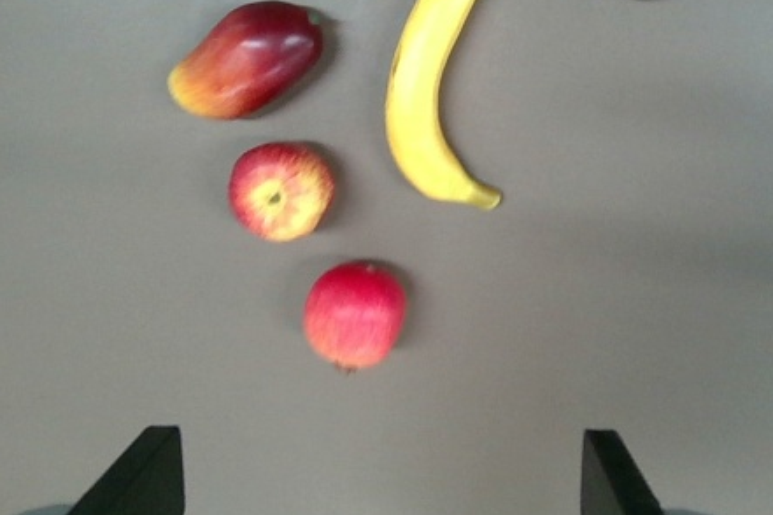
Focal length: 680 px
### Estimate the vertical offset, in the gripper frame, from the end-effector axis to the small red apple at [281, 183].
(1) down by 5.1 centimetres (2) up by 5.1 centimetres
(2)

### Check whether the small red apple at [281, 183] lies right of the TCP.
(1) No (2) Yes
(1)

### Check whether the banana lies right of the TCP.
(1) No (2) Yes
(2)

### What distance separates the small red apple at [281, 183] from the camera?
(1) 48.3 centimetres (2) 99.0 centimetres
(1)

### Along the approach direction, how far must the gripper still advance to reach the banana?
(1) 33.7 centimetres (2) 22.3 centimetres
(1)

